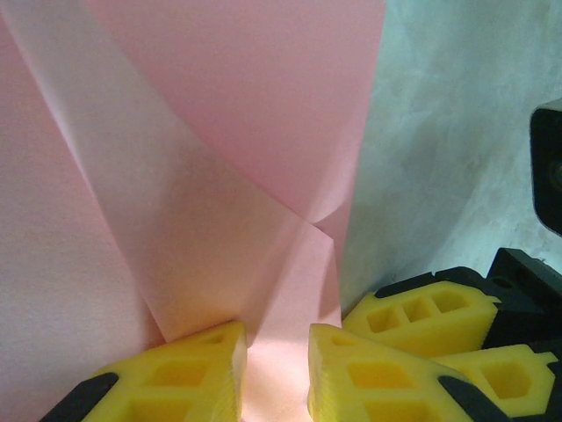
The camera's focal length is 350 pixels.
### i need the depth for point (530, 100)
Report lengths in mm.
196 mm.

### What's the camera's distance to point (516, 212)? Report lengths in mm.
241 mm.

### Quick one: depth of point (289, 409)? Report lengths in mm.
113 mm.

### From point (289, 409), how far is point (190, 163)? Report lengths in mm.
88 mm.

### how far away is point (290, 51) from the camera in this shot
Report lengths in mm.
80 mm.

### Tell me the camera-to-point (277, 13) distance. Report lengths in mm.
75 mm.

